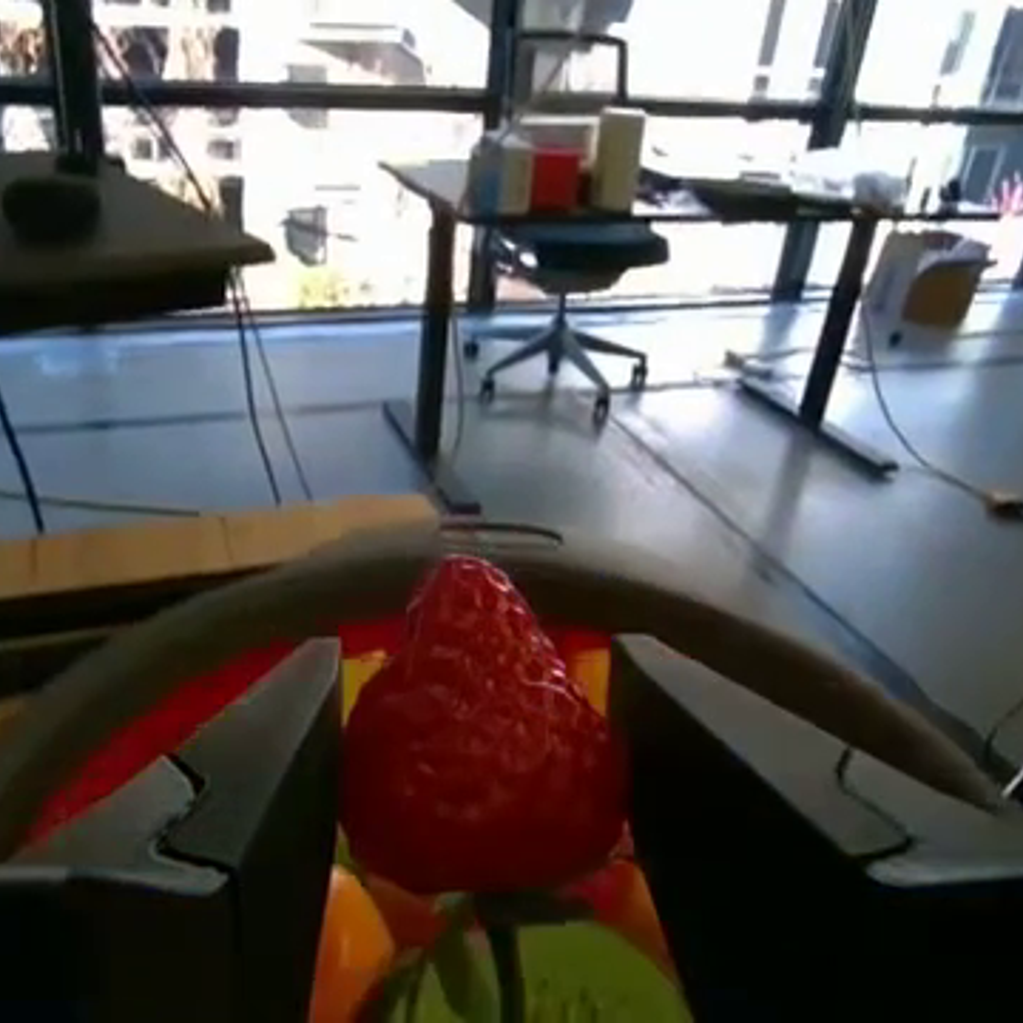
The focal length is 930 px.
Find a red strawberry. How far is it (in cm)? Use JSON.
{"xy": [481, 777], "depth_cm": 8.4}
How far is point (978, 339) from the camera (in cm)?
400.1
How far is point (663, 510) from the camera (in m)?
2.55
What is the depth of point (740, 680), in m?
0.22
